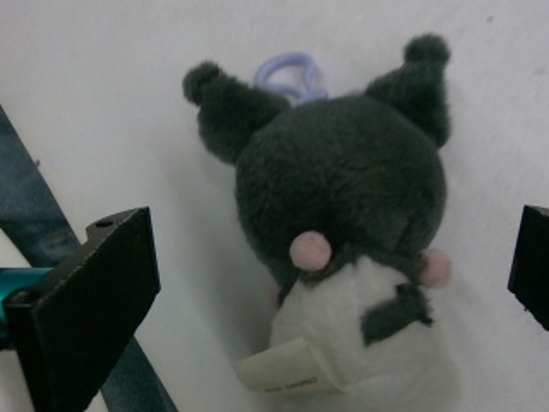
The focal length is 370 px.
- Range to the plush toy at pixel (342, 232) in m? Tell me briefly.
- About 0.095 meters.
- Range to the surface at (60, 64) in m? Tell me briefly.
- About 0.199 meters.
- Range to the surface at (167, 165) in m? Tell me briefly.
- About 0.169 meters.
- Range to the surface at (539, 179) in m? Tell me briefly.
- About 0.133 meters.
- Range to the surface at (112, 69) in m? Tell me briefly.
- About 0.191 meters.
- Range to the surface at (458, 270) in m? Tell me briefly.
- About 0.131 meters.
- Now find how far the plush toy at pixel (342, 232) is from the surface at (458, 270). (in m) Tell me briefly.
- Best guess: 0.063 meters.
